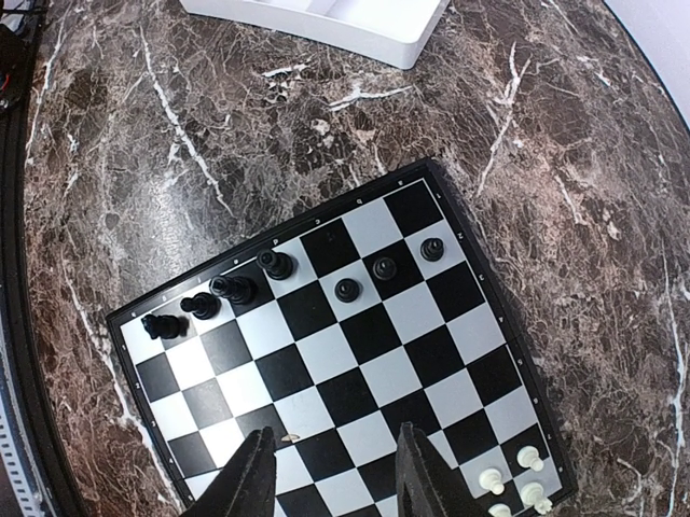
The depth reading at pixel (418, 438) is 8.5 cm.
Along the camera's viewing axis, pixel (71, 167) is 30.3 cm out.
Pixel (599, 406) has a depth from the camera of 22.4 cm.
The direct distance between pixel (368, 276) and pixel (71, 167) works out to 31.4 cm.
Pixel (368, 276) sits 24.2 cm from the camera.
